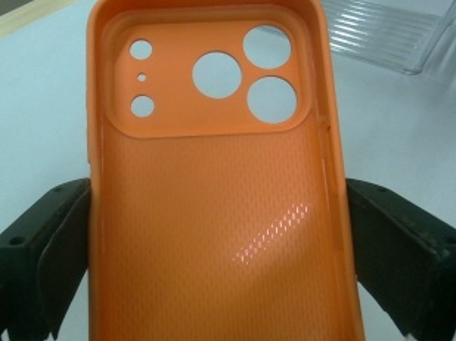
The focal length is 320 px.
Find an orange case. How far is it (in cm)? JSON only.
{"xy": [222, 276], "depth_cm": 8.8}
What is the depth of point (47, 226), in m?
0.068
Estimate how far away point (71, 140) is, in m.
0.234
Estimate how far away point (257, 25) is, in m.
0.098
